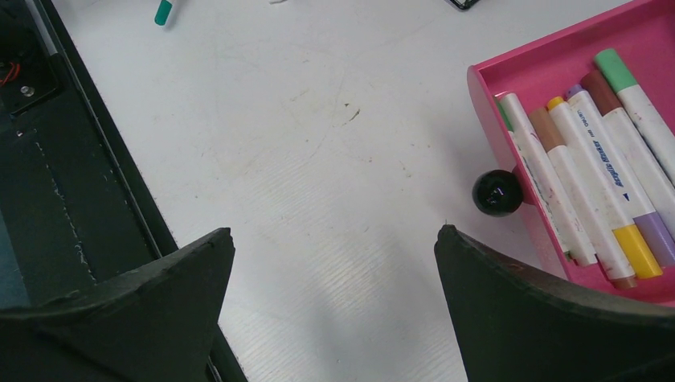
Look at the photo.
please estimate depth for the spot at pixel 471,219 From the lens, the spot at pixel 471,219 is about 13.2 inches away.
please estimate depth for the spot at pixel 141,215 From the lens, the spot at pixel 141,215 is about 14.7 inches away.
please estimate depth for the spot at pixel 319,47 From the lens, the spot at pixel 319,47 is about 16.3 inches away.
